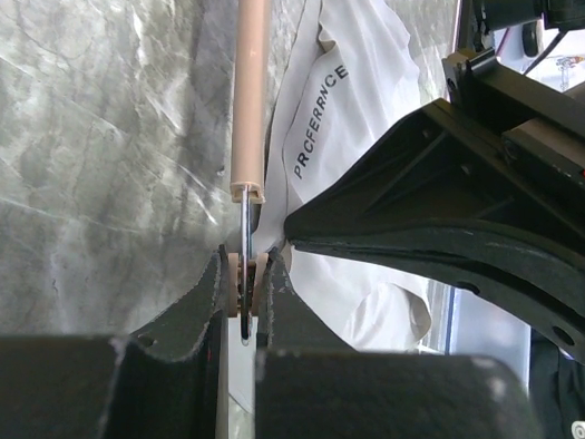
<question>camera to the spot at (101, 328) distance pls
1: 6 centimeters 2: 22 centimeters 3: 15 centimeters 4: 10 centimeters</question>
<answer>3</answer>
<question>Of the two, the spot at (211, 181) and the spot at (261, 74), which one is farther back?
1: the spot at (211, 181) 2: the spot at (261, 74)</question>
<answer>1</answer>
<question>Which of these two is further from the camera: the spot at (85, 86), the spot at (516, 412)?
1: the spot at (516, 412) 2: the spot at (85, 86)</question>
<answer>2</answer>
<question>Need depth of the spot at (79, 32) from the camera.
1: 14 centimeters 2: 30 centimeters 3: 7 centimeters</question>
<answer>1</answer>
